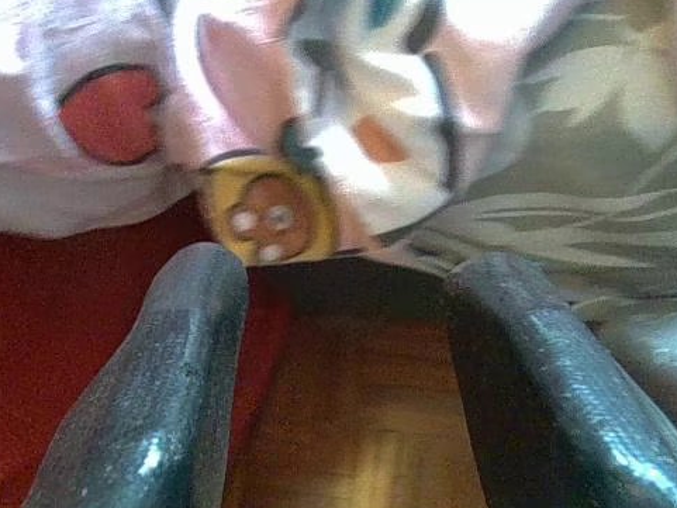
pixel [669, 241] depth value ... 30.5 centimetres.
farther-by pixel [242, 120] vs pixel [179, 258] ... 17.2 centimetres.
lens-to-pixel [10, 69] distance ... 24.1 centimetres.
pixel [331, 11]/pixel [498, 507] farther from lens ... Pixel [331, 11].
